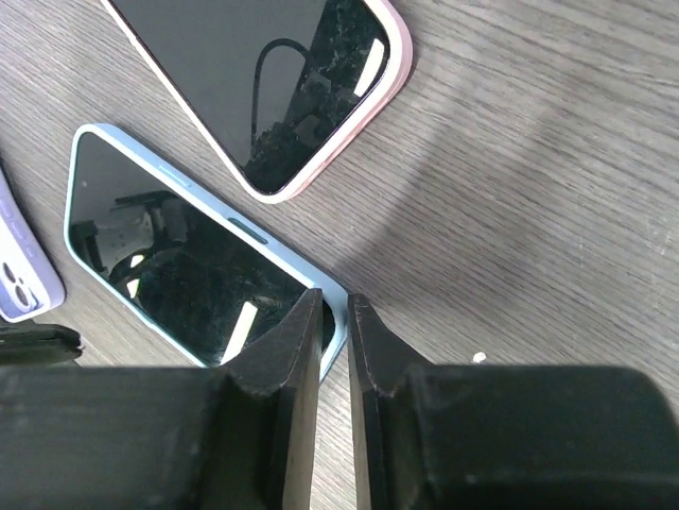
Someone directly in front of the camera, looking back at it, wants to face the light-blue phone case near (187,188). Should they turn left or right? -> right
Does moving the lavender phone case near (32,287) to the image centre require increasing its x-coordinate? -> yes
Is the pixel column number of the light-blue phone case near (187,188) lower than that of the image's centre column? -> yes
